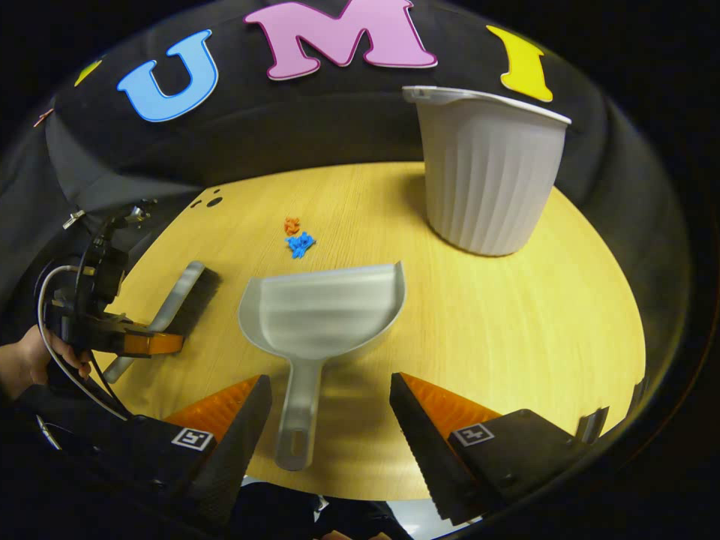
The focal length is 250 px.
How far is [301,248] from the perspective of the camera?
365 mm

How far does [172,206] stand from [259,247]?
49.5cm

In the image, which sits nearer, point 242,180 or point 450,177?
point 450,177

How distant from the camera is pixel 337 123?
17.87 inches

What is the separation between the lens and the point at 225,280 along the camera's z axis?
0.353 meters

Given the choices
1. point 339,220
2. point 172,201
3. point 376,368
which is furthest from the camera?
point 172,201

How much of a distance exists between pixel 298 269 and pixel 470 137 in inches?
12.02

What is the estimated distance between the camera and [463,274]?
1.017 feet

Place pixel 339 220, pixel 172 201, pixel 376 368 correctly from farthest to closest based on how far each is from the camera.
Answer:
pixel 172 201 → pixel 339 220 → pixel 376 368

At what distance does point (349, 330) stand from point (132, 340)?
259 millimetres

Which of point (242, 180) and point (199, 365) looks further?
point (242, 180)

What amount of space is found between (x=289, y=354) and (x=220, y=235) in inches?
13.92

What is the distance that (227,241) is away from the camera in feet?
1.388

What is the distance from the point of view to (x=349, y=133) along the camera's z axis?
1.582ft

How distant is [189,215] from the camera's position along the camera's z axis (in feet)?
1.743

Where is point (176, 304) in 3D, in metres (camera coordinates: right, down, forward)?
(-0.252, 0.054, 0.258)

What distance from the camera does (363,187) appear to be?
49.8cm

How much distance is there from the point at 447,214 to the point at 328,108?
1.246 feet

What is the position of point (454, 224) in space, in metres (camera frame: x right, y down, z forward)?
(0.133, -0.071, 0.313)

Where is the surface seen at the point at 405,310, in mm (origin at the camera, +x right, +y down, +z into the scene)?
(56, 55, 282)

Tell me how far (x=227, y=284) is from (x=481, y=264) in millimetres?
395

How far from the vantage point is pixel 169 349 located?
0.230 m

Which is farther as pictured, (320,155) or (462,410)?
(320,155)
